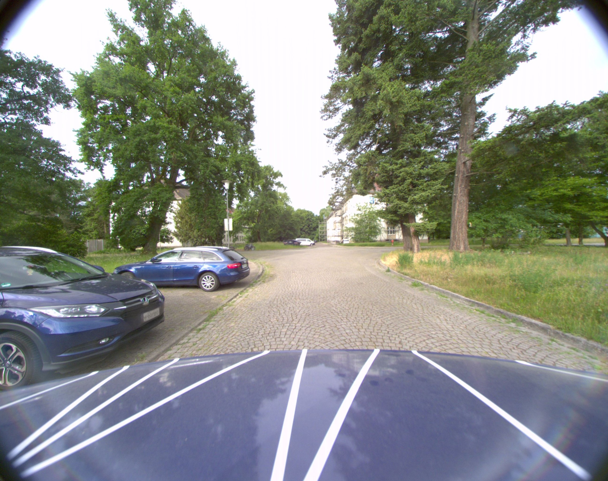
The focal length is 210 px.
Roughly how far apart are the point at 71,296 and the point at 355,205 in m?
49.1

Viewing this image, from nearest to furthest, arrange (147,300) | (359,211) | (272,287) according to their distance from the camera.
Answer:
1. (147,300)
2. (272,287)
3. (359,211)

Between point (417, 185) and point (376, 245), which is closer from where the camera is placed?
point (417, 185)

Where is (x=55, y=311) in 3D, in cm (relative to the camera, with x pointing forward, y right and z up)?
(253, -296, -80)

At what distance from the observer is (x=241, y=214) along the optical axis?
181 ft

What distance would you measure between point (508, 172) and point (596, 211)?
16.0 metres

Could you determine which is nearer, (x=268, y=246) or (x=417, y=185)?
(x=417, y=185)

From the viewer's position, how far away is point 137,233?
36.4 m

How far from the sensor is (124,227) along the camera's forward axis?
18596 millimetres

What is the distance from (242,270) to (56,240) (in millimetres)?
23415

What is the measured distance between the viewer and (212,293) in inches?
267

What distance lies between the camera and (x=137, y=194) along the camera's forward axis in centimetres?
1912

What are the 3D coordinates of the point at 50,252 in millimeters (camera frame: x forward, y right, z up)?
(19069, -22730, -829)

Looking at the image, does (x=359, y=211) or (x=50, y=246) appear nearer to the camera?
(x=50, y=246)

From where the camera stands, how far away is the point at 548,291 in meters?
4.94

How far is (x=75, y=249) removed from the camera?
20695 mm

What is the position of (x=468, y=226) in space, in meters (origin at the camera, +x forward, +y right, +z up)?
(13.49, 10.34, 1.05)

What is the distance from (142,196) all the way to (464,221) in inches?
997

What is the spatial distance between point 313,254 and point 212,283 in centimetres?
1732

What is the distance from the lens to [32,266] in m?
3.22

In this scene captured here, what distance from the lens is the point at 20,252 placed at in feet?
59.5

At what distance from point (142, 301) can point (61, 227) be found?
950 inches

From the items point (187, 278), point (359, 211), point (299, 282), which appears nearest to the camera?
point (187, 278)
